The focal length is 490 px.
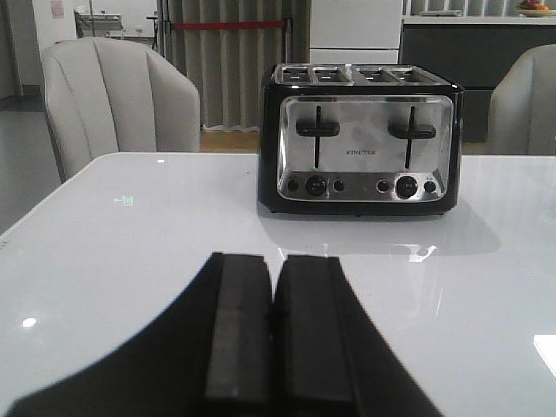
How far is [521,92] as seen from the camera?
160.8 centimetres

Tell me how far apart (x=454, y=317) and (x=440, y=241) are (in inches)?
6.21

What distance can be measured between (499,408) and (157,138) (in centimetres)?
150.2

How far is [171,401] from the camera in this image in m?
0.066

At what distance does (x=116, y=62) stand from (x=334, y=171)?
120.3 centimetres

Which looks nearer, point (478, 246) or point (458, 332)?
point (458, 332)

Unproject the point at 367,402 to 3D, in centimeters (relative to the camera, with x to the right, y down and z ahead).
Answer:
(1.2, 2.7, 7.0)

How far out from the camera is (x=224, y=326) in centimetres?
8.8

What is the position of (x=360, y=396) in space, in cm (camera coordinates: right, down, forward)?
(1.2, 2.6, 7.2)

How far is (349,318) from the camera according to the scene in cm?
9.1

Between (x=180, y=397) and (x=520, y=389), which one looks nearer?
(x=180, y=397)

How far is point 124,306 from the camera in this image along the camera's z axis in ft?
1.529

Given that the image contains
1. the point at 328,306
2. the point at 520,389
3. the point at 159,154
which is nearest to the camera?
the point at 328,306

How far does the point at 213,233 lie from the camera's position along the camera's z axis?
0.613 m

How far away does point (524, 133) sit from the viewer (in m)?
1.660

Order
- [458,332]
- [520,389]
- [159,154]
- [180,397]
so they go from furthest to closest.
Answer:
[159,154], [458,332], [520,389], [180,397]

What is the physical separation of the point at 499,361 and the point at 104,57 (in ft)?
4.946

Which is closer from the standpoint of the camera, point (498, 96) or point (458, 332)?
point (458, 332)

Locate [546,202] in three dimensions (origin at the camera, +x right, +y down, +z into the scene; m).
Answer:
(0.382, -0.008, 0.711)

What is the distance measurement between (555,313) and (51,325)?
0.450 metres

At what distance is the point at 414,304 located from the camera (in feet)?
1.546

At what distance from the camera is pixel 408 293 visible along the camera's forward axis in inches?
19.27

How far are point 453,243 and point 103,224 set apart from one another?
0.436m
